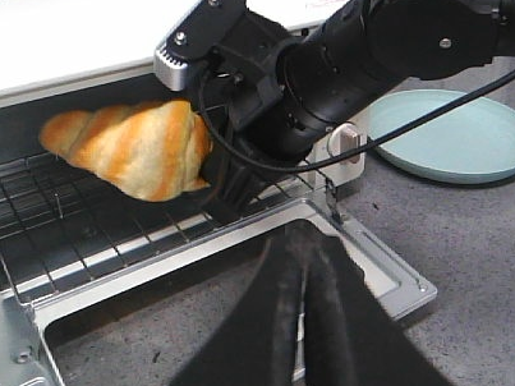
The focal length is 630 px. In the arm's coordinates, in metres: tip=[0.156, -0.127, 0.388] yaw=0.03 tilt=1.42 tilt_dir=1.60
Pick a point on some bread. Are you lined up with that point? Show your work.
Bread: pixel (147, 147)
Where the gripper would land if lowered vertically: below the image
Gap right in the image ≈ -0.105 m
Gap up in the image ≈ 0.304 m
Image right, in the arm's axes = (cos(yaw), sin(yaw)) = (cos(0.03), sin(0.03)) = (1.000, 0.030)
Image up, in the arm's axes = (-sin(yaw), cos(yaw)) = (-0.030, 1.000)
Move = gap right × image right + gap up × image up = -0.105 × (1.000, 0.030) + 0.304 × (-0.030, 1.000) = (-0.114, 0.301) m
Target = tip + move = (0.156, -0.127) + (-0.114, 0.301) = (0.042, 0.174) m
Length of the move = √((-0.114)² + 0.301²) = 0.322 m
Lined up (within 0.02 m)? 0.322 ≥ 0.02, so no
